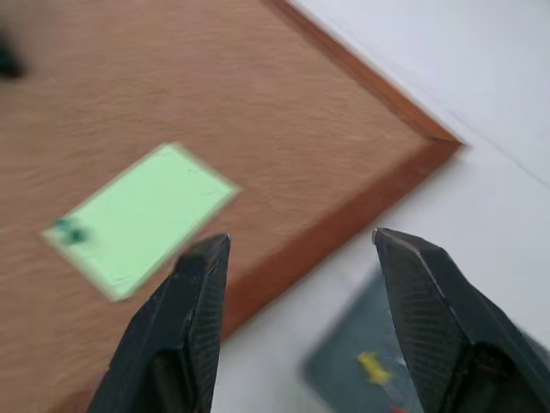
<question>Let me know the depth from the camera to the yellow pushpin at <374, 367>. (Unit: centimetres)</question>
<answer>That's 15.3 cm.</answer>
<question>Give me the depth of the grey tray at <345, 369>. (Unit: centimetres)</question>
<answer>Around 15.2 cm.</answer>
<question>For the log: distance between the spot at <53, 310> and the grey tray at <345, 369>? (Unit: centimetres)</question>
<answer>Just about 12.9 cm.</answer>
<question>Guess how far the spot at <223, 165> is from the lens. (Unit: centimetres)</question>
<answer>The depth is 18.7 cm.</answer>
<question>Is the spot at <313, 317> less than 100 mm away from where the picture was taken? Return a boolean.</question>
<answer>False</answer>
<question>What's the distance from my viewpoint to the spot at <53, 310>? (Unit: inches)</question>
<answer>It's 5.6 in away.</answer>
